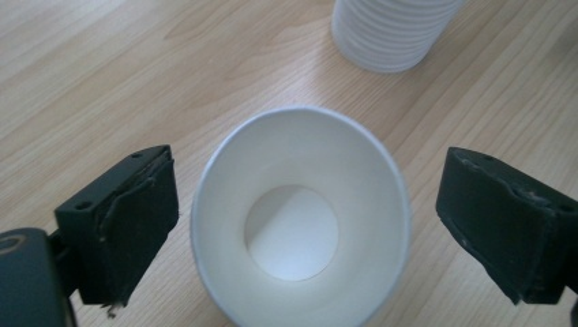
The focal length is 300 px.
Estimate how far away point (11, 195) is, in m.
0.173
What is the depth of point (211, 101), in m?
0.194
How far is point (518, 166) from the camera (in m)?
0.185
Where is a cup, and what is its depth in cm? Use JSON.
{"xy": [386, 30], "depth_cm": 16.7}
